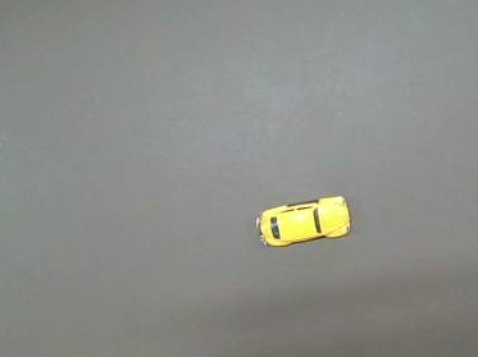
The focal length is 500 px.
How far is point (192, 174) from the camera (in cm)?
60.1
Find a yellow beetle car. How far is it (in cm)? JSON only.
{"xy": [322, 218], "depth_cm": 58.0}
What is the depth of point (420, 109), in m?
0.589
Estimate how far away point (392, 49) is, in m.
0.583
